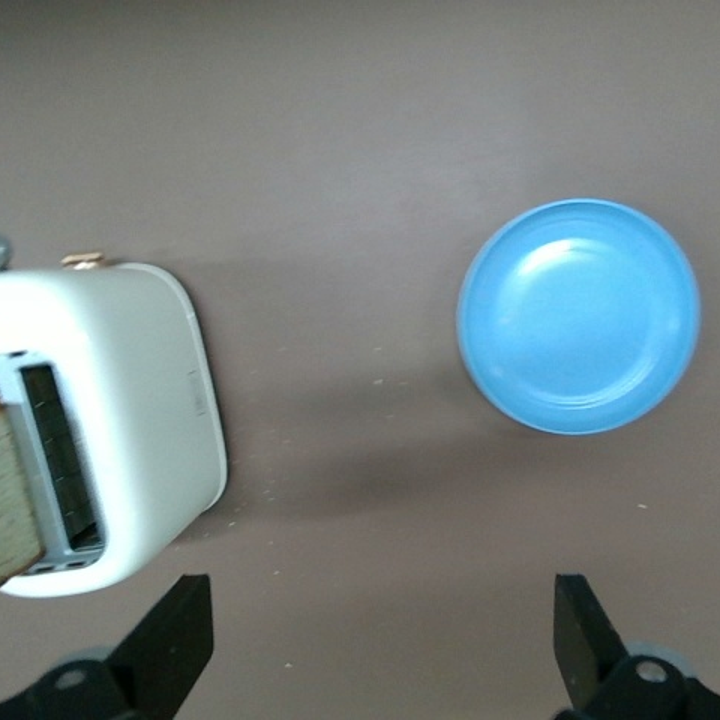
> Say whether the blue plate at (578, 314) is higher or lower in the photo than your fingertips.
higher
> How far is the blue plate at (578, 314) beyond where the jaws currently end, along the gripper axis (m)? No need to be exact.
around 0.34 metres
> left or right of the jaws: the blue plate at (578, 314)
right
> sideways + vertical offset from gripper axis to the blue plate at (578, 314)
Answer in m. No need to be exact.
right 0.14 metres; up 0.08 metres
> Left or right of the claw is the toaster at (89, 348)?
left
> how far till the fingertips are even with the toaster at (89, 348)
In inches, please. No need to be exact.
around 8 inches
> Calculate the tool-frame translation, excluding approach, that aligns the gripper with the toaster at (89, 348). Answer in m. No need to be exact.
left 0.20 metres; up 0.06 metres
